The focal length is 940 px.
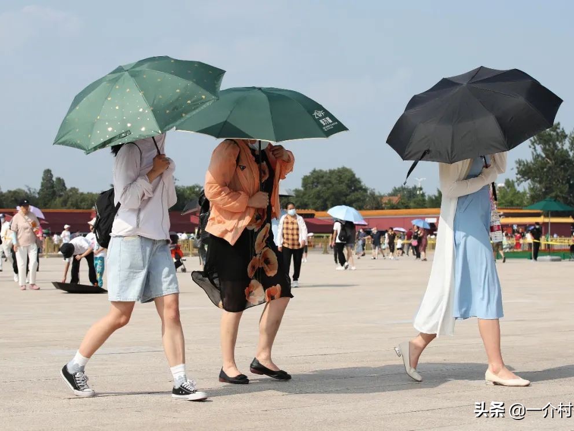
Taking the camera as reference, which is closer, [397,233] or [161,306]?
[161,306]

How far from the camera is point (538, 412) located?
547 cm

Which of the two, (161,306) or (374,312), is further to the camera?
(374,312)

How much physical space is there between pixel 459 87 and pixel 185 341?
162 inches

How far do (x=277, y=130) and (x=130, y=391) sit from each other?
6.53 feet

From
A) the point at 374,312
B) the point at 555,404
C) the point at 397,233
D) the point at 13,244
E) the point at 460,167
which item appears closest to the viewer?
the point at 555,404

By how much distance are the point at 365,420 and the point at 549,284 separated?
15140 mm

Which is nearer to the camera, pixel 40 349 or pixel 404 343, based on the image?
pixel 404 343

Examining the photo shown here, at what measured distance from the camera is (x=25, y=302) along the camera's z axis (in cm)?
1501

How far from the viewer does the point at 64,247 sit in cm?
1734

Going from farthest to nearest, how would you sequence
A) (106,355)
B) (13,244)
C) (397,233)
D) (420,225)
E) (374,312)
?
1. (397,233)
2. (420,225)
3. (13,244)
4. (374,312)
5. (106,355)

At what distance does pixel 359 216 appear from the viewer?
26761 mm

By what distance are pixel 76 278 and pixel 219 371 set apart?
1194 cm

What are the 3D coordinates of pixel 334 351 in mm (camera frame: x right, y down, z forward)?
(421, 1217, 8374)

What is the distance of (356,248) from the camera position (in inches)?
2049

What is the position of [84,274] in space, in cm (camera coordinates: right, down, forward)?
(-553, 160, 2558)

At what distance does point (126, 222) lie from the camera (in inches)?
235

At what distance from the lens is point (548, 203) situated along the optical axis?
130 ft

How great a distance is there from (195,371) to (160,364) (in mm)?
493

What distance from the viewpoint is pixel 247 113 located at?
21.2 feet

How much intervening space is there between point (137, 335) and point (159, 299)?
4.07 m

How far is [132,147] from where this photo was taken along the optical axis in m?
5.92

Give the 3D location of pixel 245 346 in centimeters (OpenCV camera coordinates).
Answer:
(-40, 124, 891)
